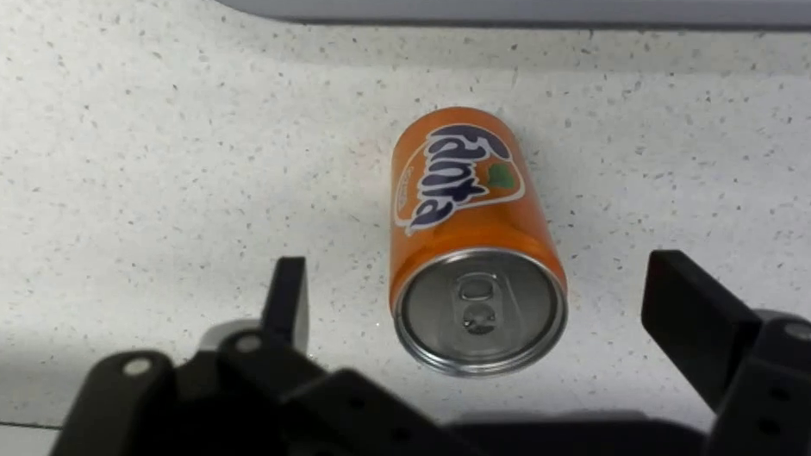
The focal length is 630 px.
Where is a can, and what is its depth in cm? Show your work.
Pixel: (477, 267)
Edge pixels: (390, 241), (552, 241)
Size in pixels = 552 - 390 = 162 px
Physical size ≈ 5.1 cm
Depth = focal length × physical size / size in pixels = 630 × 5.1 / 162 = 19.8 cm
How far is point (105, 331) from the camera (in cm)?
35.2
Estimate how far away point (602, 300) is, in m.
0.319
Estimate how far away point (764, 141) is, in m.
0.268
